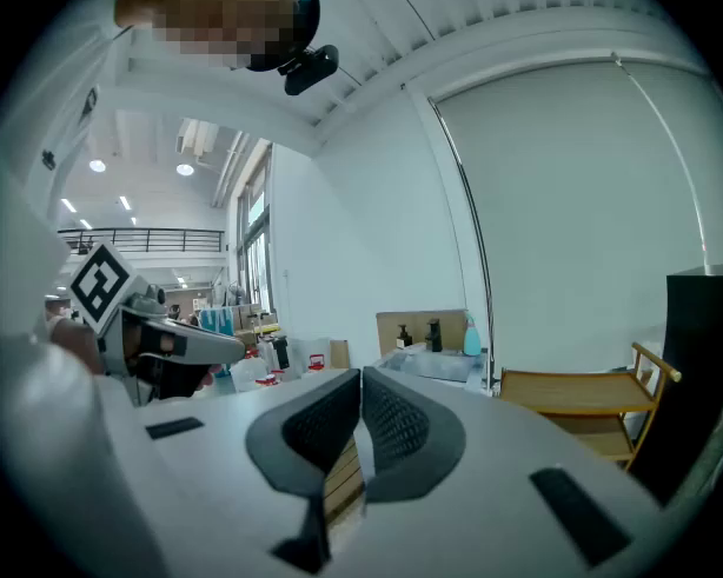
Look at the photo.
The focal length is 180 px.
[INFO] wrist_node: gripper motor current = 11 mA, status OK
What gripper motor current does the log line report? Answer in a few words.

11 mA

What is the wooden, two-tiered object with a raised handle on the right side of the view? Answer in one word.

Cart

Give the depth of point [432, 205] relative to the camera. Give it in metres. No need to be exact.

0.94 metres

What's the depth of the sink located at [432, 367] in this frame (metres)? No need to be exact.

0.83 metres

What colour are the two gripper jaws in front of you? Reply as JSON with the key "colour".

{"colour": "black"}

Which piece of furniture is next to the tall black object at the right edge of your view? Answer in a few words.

The wooden cart

How far is point [395, 361] from where the picture was taken (metres)? No need to be exact.

0.95 metres

which of point [503, 210] and point [227, 185] does the camera see from farther away

point [227, 185]

